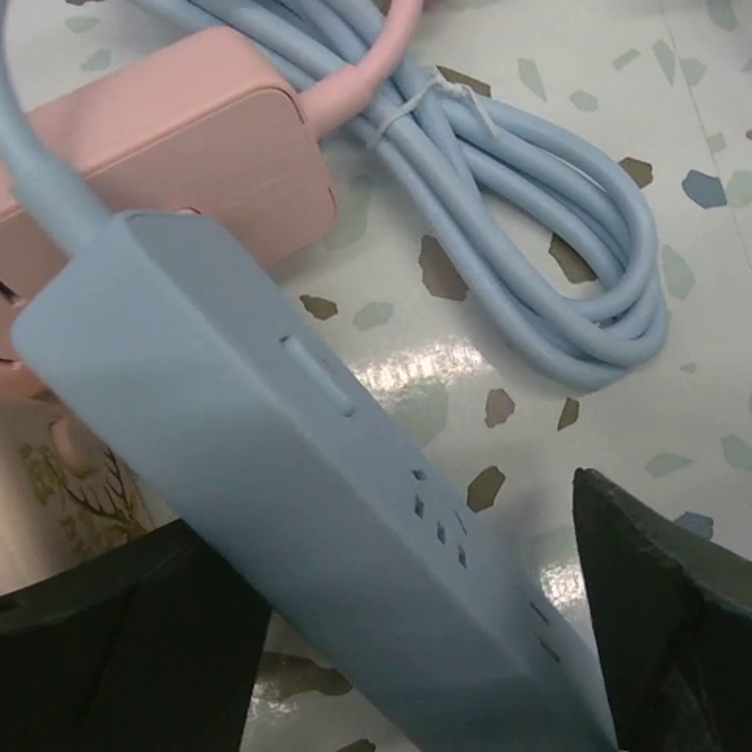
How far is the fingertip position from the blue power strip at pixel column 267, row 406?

I'd put it at 6.9 centimetres.

